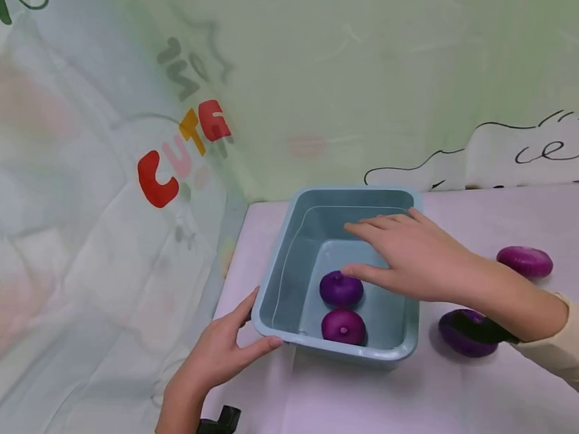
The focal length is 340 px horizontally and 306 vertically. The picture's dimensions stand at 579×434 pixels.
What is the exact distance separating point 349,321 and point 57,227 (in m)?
0.460

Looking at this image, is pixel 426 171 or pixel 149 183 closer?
pixel 149 183

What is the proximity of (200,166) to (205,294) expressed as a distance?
298 millimetres

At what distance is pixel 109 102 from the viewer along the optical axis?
1.556ft

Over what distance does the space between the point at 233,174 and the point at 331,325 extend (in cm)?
44.0

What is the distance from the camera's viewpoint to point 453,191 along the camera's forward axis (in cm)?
78.6

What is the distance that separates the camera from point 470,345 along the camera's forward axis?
534mm

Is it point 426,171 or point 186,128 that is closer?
point 186,128

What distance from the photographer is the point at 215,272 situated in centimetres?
74.3

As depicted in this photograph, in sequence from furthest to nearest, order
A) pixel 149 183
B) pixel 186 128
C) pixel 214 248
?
pixel 214 248, pixel 186 128, pixel 149 183

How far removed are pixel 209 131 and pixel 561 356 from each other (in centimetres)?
66.2

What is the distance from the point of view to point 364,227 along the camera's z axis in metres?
0.420

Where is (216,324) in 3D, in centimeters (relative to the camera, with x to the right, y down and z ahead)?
(-10.7, 17.3, 48.9)

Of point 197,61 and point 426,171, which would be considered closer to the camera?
point 197,61

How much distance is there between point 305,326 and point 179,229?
0.311 m

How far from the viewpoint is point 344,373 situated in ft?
1.951

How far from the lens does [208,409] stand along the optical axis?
0.585m

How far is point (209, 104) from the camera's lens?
0.673 m

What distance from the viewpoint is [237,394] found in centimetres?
60.7

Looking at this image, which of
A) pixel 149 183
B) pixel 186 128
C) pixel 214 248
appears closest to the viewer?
pixel 149 183

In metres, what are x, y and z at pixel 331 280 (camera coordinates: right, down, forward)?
(0.078, 0.131, 0.644)

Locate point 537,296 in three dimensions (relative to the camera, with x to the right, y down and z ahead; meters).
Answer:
(0.216, 0.076, 0.313)

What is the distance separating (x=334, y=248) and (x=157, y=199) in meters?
0.395
